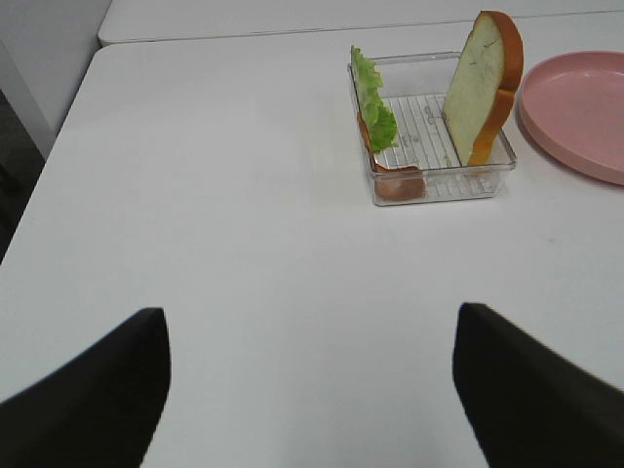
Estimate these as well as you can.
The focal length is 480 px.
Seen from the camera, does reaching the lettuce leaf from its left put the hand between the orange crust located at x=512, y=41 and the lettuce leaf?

No

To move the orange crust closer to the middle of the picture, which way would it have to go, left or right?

Left

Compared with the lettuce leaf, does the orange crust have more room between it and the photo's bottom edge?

Yes

